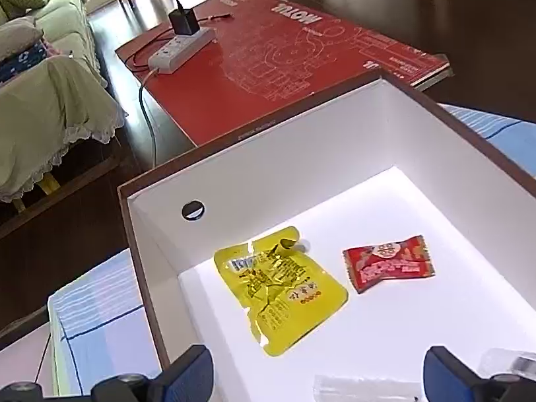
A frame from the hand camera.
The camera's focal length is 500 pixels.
Input: Relative to the photo, should the white box at pixel 460,185 be pushed down or up so it arrives at the yellow pouch?
Output: down
Input: In this image, would the yellow pouch be right or left of the red sachet?
Output: left
Input: Is the white box at pixel 460,185 to the left or right of the yellow pouch in the image?
Output: right
Input: Is the yellow pouch narrower than a width of 17 cm? (Y/N)
Output: Y
Input: From what you can see on screen, is the white box at pixel 460,185 up or down from the red sachet?
Output: up
